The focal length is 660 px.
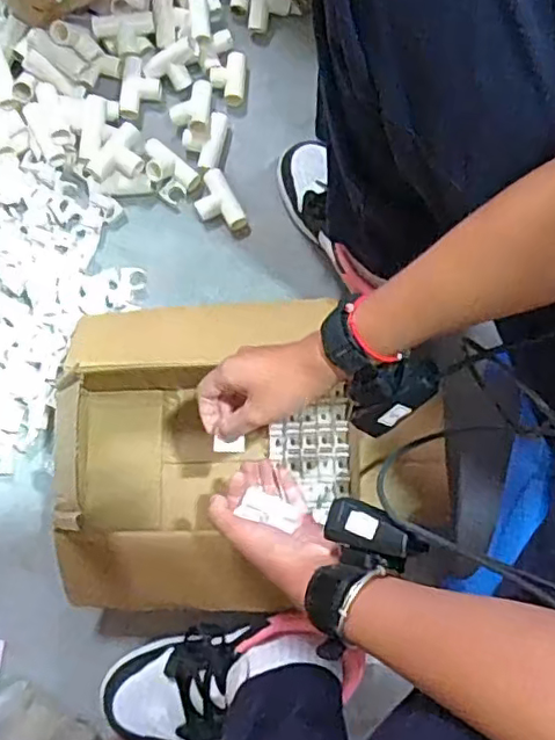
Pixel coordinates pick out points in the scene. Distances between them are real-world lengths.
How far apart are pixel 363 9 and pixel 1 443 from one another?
1.833ft

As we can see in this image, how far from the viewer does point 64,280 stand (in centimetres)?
73.8

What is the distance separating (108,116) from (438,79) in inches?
20.09

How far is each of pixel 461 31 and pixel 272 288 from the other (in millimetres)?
420

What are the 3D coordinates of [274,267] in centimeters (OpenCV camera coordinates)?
(-0.4, -11.8, 75.1)

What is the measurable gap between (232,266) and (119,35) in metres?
0.320

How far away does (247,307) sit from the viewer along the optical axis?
691mm

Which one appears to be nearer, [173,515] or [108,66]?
[173,515]

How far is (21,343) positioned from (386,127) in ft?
1.561

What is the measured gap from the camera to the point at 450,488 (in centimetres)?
62.9

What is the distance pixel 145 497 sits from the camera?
0.695 m

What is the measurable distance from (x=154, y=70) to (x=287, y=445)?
47.9 centimetres

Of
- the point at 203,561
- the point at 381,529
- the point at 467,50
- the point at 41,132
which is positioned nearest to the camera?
the point at 467,50

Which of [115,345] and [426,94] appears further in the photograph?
[115,345]

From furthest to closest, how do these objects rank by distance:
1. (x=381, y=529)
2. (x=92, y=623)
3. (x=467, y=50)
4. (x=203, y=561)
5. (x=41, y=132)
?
(x=41, y=132) → (x=92, y=623) → (x=203, y=561) → (x=381, y=529) → (x=467, y=50)

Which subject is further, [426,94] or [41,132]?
[41,132]

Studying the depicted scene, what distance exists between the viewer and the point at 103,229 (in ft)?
2.501

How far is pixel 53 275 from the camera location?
2.423 ft

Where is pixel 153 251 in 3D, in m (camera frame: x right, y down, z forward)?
(-0.144, -0.139, 0.762)

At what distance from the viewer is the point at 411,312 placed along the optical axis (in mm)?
424

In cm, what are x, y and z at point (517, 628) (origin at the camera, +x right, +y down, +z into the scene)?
(12.2, 13.0, 33.6)

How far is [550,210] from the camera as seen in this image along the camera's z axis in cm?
34.2

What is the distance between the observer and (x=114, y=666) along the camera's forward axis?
25.69 inches
